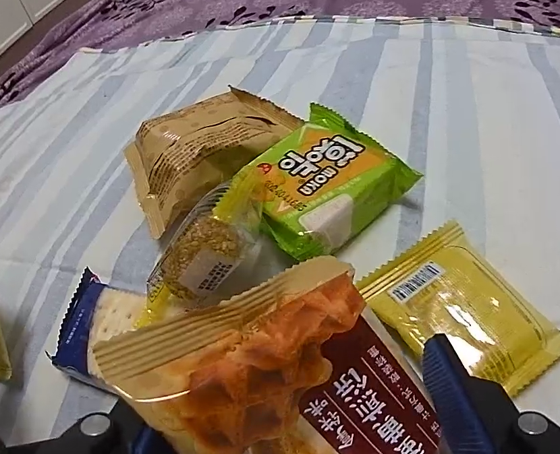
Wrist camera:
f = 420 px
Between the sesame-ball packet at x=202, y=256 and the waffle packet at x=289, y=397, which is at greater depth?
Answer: The sesame-ball packet
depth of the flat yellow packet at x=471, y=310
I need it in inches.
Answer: Roughly 5.5 inches
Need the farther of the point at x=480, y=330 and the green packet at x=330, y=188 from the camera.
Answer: The green packet at x=330, y=188
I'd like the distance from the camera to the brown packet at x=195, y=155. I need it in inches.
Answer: Roughly 8.0 inches
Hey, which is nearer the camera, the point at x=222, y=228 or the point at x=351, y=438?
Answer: The point at x=351, y=438
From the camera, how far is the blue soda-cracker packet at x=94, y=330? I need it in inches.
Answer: Roughly 6.8 inches
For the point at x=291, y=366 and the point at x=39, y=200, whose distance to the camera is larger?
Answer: The point at x=39, y=200
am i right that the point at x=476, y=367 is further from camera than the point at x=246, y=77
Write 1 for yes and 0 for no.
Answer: 0
